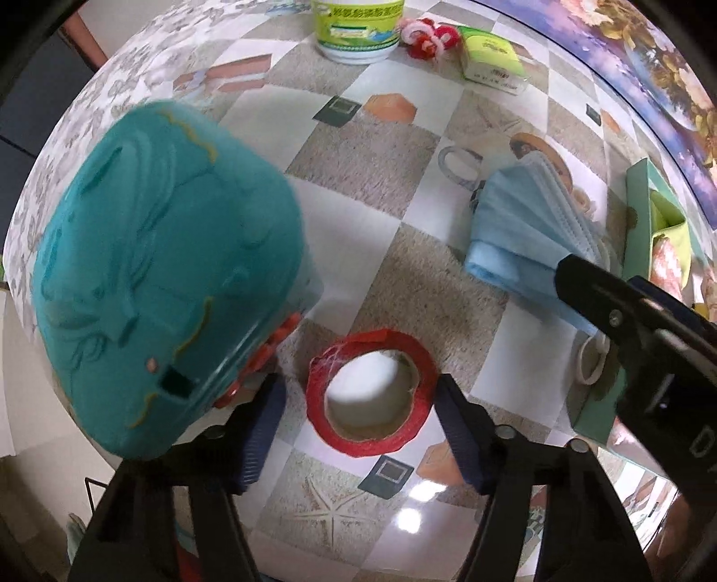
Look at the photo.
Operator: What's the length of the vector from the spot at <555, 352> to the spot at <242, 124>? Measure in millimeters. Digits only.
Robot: 229
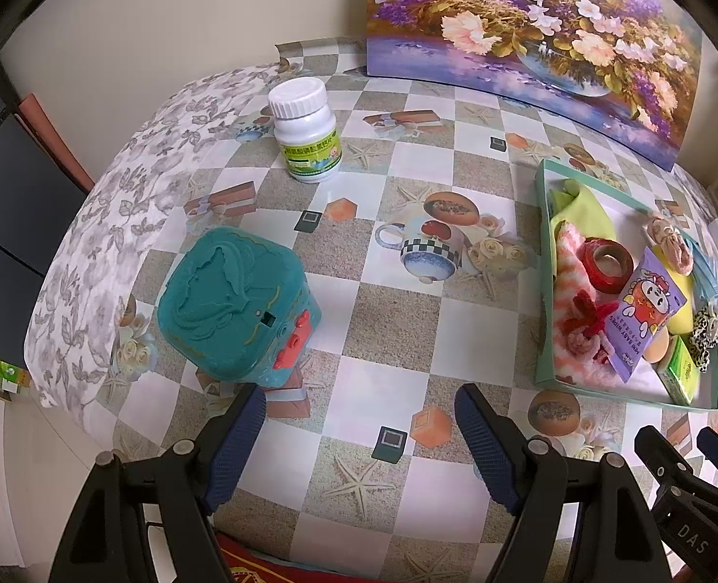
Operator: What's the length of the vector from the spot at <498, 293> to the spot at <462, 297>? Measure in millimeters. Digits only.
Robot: 32
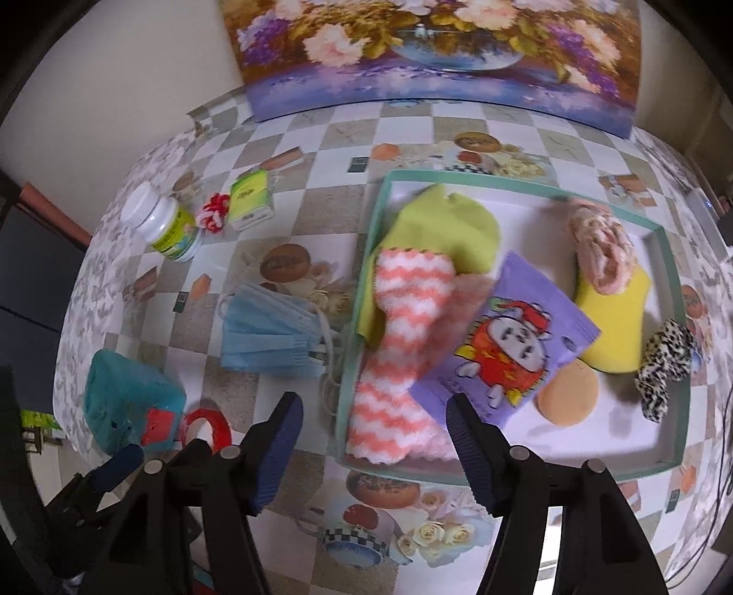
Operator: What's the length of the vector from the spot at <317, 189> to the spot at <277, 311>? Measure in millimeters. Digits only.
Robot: 142
